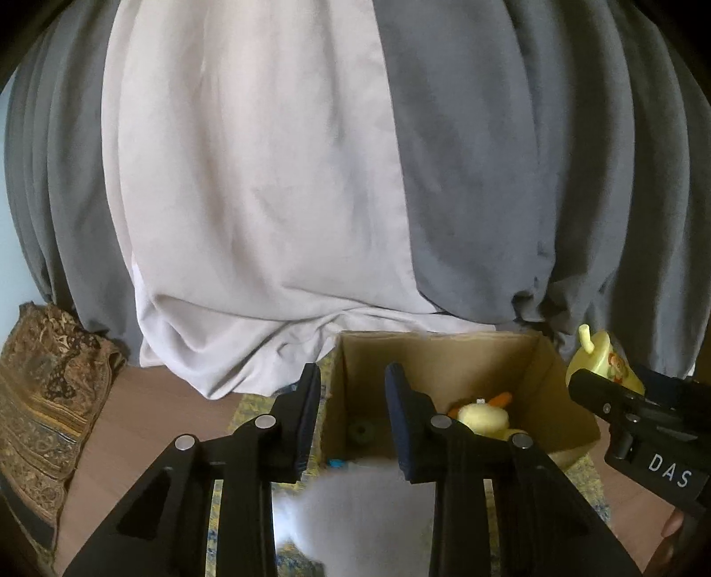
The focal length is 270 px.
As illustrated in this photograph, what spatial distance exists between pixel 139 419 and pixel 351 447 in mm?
360

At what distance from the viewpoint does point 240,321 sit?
380 millimetres

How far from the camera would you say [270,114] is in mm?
242

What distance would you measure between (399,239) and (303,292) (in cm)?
16.4

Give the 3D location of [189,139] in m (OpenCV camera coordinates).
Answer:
(-0.172, -0.171, 0.214)

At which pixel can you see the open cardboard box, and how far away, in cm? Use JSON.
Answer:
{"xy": [445, 355], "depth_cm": 27.7}

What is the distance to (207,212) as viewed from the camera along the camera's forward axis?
0.852 feet

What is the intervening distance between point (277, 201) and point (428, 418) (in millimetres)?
296

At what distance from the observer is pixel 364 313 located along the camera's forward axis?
439mm

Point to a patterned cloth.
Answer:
(49,400)

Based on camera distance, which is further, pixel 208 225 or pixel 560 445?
pixel 208 225

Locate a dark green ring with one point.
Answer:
(360, 433)

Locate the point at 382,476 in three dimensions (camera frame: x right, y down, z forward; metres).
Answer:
(0.035, 0.205, 0.270)

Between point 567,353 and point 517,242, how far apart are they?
26.1 cm

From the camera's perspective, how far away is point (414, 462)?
63mm

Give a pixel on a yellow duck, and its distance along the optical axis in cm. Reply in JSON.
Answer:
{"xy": [482, 417], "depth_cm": 25.5}

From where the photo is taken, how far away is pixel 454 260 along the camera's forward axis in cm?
37.7

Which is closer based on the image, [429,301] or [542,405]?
[542,405]

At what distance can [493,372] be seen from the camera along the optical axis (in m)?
0.284

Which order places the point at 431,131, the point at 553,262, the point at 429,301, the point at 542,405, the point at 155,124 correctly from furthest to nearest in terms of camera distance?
the point at 429,301 > the point at 553,262 > the point at 431,131 > the point at 542,405 > the point at 155,124

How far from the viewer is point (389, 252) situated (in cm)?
39.4

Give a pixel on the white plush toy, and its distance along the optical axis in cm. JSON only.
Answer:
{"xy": [356, 511], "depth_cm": 23.5}
